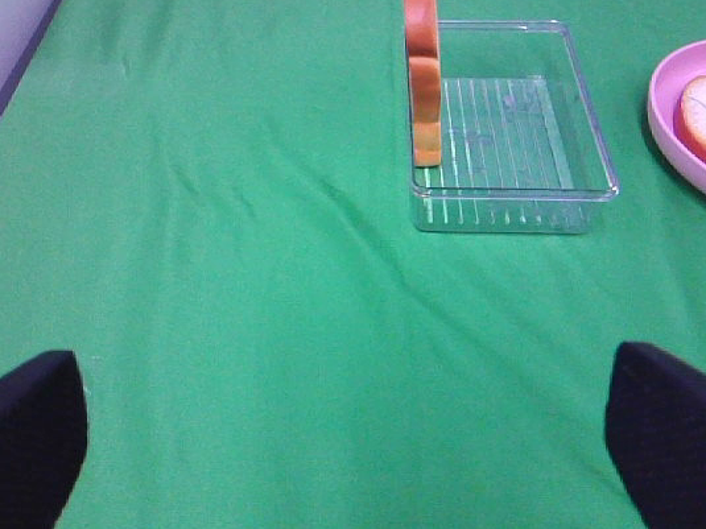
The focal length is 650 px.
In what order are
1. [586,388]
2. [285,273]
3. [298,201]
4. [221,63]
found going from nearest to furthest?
[586,388]
[285,273]
[298,201]
[221,63]

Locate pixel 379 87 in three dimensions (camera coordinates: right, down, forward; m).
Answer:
(0.023, -0.151, 0.548)

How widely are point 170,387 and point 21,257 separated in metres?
0.15

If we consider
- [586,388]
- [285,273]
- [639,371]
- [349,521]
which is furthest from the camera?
[285,273]

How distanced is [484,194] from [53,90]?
372mm

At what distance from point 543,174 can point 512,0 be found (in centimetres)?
23.4

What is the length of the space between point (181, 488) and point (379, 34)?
0.42m

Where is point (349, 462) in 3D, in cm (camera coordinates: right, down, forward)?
(-0.2, 10.7, 36.3)

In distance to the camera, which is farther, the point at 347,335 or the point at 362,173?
the point at 362,173

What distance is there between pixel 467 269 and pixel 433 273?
24 mm

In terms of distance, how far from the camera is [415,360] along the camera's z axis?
1.306ft

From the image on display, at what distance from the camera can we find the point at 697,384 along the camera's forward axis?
0.10 m

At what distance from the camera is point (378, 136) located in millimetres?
513

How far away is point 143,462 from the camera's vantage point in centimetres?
36.1

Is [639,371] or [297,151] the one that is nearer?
[639,371]

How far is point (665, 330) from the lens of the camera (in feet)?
1.35

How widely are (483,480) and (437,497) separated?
27mm

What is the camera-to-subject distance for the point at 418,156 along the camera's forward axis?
0.48 m

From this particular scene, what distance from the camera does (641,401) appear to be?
112 mm

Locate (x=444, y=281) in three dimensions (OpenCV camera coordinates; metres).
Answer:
(0.060, 0.011, 0.432)

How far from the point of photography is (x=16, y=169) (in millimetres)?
487

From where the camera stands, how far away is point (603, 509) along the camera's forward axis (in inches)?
13.78

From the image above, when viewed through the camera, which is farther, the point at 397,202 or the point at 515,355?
the point at 397,202
